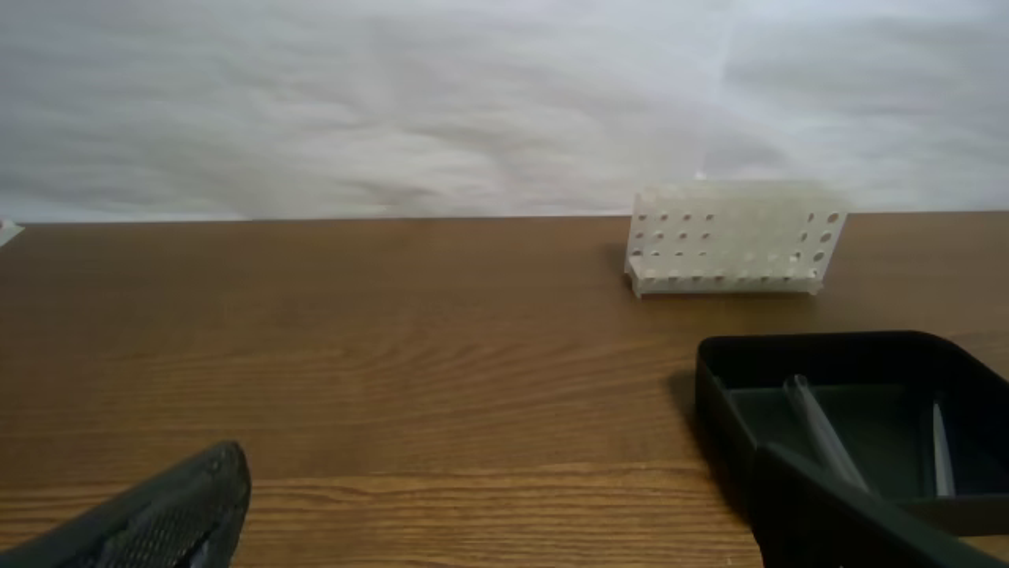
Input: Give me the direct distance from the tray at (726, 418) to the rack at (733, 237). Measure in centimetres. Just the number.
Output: 20.8
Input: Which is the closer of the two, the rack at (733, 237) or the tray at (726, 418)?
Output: tray
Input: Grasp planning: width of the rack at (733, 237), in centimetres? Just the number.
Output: 10.3
